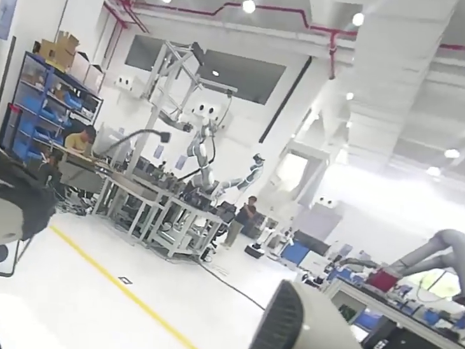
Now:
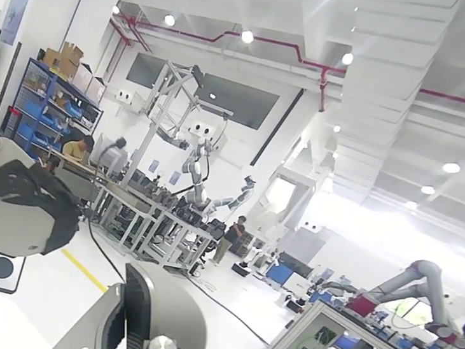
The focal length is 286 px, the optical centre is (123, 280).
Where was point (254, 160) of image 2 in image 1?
[262, 137]
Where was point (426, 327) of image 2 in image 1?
[454, 298]
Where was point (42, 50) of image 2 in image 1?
[37, 42]
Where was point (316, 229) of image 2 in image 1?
[332, 204]
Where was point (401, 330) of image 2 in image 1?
[426, 304]
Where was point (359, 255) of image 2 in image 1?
[380, 228]
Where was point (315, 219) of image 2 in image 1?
[331, 193]
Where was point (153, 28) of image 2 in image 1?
[150, 8]
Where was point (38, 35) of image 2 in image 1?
[32, 27]
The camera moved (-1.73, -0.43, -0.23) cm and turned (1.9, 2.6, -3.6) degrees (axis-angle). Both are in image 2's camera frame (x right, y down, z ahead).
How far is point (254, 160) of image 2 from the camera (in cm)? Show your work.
In image 1: (262, 137)
Lens distortion: small
Corrected for the turn = (262, 137) rotated by (-1.9, -2.6, 3.6) degrees = (252, 160)
Parallax in x = 252 - 254 = -2 px, too small to triangulate
Depth by eye ≈ 567.7 cm
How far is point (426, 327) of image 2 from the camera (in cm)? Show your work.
In image 1: (454, 298)
Lens distortion: small
Corrected for the turn = (454, 298) rotated by (-1.9, -2.6, 3.6) degrees = (424, 326)
Parallax in x = 424 - 426 = -2 px, too small to triangulate
Depth by eye ≈ 243.8 cm
